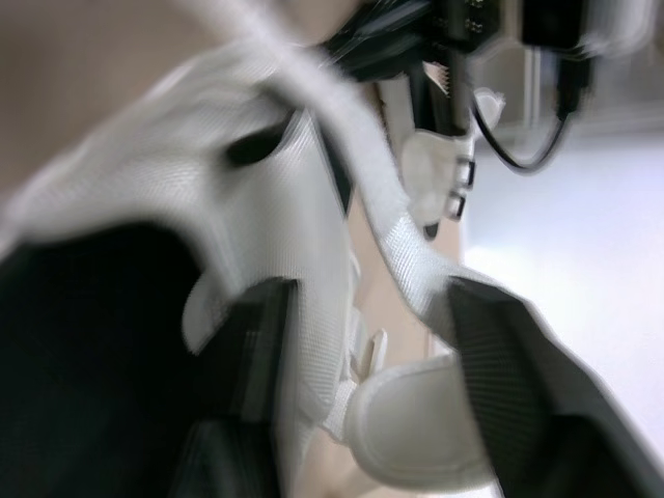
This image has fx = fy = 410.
- What is the distance between the camera and point (183, 181) (mm)?
- Approximately 86 mm.
- Checking: how far is point (229, 150) from my camera right now (mm)?
- Approximately 98 mm.
- how far behind point (246, 371), depth-wise, is point (42, 242) (mm)?
- Approximately 23 mm.
- Where along the depth axis is point (451, 272), counting from the camera (mm)?
- Approximately 98 mm.
- Is point (525, 329) less than 30 mm away from where the picture was taken?
- Nope.
- Give me the depth of point (72, 182). In mm, please.
- Approximately 86 mm.
- Find the real distance, not the image one, between point (246, 371) and point (525, 329). In mm, please.
- Approximately 47 mm.
- If I drew a straight line from point (42, 242) to point (451, 272), how long would it be (mm)?
- Approximately 91 mm.
